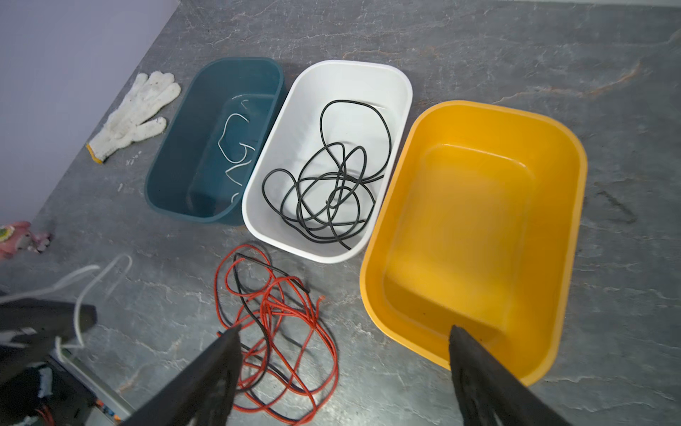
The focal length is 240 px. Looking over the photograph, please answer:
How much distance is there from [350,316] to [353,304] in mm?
14

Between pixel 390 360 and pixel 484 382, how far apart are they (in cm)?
22.0

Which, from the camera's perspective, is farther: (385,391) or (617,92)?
(617,92)

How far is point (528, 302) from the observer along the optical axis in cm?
22.8

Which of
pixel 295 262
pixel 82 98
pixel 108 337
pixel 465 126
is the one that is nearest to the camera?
pixel 465 126

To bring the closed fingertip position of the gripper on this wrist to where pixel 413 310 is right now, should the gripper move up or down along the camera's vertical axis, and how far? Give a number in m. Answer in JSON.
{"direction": "down", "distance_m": 0.060}

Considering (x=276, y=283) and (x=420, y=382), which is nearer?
(x=420, y=382)

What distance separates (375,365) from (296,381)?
9.4 centimetres

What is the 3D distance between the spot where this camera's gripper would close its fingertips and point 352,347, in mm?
207

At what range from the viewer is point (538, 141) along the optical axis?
0.257 meters

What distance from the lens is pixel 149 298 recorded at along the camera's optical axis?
1.148 feet

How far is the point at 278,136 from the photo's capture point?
1.043 ft

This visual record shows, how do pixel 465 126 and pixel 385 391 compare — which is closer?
pixel 385 391

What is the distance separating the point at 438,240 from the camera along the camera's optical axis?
0.934 ft

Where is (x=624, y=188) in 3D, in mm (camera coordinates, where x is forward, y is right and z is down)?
(264, 310, -17)

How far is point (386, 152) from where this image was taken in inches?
13.18

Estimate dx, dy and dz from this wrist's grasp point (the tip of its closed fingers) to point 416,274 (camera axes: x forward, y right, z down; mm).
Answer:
(184, 85, 26)

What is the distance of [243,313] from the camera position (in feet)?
1.026

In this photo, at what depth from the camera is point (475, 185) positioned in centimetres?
29.5

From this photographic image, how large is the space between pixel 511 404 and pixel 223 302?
1.126ft

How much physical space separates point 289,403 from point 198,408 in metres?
0.252

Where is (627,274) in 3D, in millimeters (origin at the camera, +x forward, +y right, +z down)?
(241, 287, 67)

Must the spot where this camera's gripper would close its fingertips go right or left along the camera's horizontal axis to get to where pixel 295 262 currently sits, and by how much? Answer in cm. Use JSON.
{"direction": "left", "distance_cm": 6.4}

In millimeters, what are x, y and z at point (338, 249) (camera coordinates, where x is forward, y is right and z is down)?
(299, -8, 53)

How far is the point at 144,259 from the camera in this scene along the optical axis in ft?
1.226

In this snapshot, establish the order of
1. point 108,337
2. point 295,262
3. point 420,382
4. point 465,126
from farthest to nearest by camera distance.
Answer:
1. point 108,337
2. point 295,262
3. point 465,126
4. point 420,382

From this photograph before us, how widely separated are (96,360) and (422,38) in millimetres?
667
